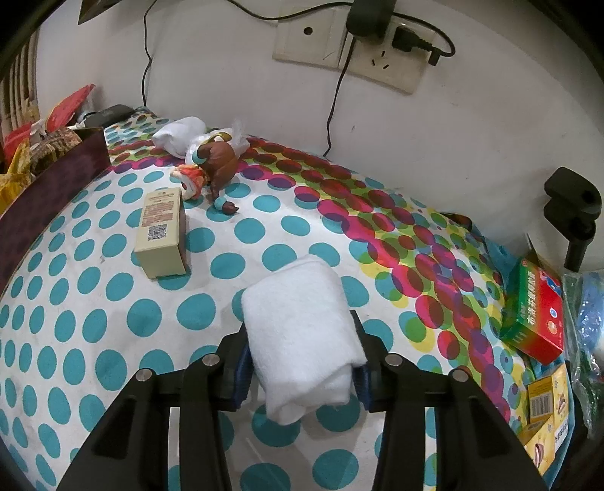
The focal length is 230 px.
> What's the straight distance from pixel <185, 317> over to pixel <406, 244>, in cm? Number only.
18.6
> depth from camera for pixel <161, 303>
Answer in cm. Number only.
12.3
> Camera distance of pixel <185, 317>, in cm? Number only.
12.2
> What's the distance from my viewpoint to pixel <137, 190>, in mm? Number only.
186
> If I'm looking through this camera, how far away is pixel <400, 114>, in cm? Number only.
20.2
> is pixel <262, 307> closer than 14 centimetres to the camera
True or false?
True.
